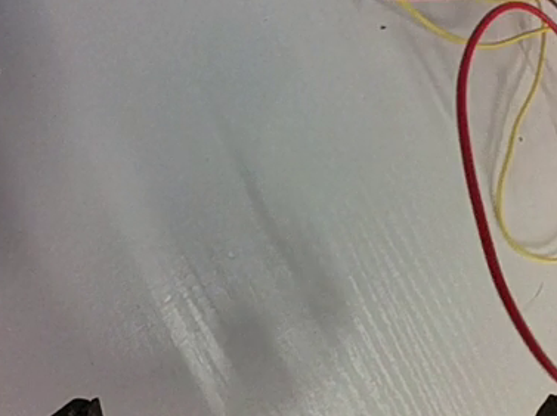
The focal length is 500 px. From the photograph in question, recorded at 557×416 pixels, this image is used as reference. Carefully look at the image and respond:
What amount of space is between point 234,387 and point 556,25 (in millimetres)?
204

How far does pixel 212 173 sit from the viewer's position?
14.4 centimetres

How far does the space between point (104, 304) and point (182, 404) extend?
0.119ft

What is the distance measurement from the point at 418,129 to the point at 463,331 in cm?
7.4

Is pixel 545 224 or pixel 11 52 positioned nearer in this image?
pixel 11 52

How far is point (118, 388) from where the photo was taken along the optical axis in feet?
0.431

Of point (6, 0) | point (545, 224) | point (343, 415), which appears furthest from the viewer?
point (545, 224)

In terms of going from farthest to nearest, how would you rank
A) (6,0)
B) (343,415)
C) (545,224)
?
1. (545,224)
2. (343,415)
3. (6,0)

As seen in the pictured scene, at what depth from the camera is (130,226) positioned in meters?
0.136

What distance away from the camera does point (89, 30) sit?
0.135 m

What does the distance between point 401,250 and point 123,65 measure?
0.104 metres

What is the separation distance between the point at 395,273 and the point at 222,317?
0.058m

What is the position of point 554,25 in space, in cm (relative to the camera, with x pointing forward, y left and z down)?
(19.7, -12.7, -8.4)

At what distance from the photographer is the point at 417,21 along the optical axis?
17.1 cm

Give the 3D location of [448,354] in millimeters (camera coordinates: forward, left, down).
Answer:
(166, -59, 53)

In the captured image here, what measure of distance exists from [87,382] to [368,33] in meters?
0.142

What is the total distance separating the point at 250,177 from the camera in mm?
148

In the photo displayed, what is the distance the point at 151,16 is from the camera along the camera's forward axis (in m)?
0.141

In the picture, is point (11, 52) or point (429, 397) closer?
point (11, 52)

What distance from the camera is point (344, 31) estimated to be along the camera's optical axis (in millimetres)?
161

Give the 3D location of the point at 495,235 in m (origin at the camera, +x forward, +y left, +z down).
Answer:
(0.176, -0.081, 0.011)

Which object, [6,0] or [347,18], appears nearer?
[6,0]

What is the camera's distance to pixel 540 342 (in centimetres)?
18.1
